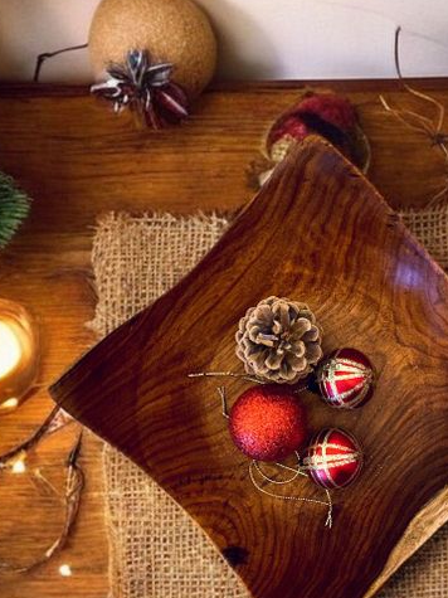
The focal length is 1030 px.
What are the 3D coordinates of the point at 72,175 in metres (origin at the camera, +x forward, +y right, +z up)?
(0.98, -0.14, 0.11)

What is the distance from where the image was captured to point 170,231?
0.94 m

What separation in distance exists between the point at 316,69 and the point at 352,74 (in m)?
0.04

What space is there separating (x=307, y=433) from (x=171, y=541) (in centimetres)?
17

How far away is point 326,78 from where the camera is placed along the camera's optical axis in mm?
1001

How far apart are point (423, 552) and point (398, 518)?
0.05 m

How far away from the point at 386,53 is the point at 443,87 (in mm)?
62

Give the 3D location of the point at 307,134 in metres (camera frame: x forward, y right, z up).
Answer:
(0.89, 0.07, 0.14)

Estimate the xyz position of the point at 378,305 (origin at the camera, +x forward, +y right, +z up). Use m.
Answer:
(0.85, 0.13, -0.01)

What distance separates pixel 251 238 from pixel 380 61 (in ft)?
0.83

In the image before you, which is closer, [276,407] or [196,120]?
[276,407]

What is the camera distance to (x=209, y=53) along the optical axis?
913 millimetres

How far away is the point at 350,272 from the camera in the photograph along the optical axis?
85 cm

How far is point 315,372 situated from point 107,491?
22cm

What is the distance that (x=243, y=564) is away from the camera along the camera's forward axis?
32.6 inches

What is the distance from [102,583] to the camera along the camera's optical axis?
2.98 feet

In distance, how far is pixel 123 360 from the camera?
0.84 metres

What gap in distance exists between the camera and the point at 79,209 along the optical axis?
97cm

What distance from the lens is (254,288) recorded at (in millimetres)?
853
